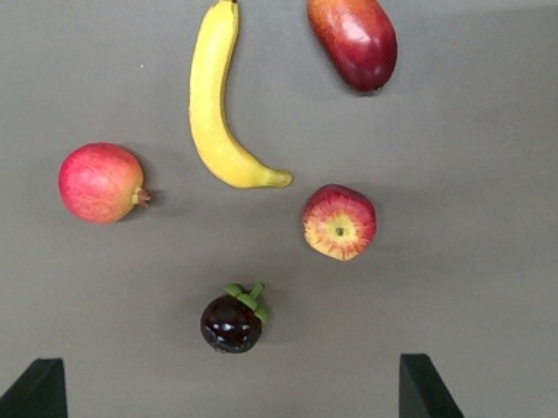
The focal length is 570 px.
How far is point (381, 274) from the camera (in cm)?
58.4
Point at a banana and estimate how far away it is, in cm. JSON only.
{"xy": [232, 164], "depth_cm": 54.0}
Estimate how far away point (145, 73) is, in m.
0.561
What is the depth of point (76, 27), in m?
0.556
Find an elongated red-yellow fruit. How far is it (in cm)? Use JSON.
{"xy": [352, 28], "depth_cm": 49.1}
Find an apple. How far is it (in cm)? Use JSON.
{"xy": [341, 221], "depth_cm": 51.5}
